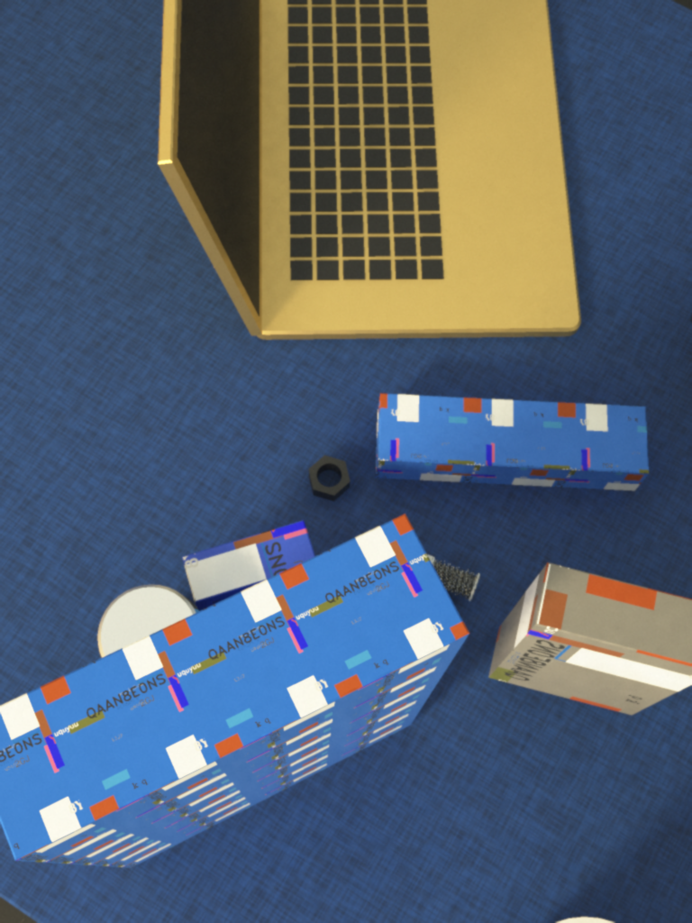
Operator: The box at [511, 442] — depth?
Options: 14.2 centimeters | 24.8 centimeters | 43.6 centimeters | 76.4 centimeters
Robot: 76.4 centimeters
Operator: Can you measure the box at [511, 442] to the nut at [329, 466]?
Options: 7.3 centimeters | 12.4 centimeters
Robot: 12.4 centimeters
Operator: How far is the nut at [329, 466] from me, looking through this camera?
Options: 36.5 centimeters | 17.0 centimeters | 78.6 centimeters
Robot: 78.6 centimeters
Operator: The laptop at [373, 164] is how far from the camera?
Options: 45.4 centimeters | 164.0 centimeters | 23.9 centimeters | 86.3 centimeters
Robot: 86.3 centimeters
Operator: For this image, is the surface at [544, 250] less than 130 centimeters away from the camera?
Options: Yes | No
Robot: Yes
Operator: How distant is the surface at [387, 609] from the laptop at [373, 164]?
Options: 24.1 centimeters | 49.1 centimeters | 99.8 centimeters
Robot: 49.1 centimeters
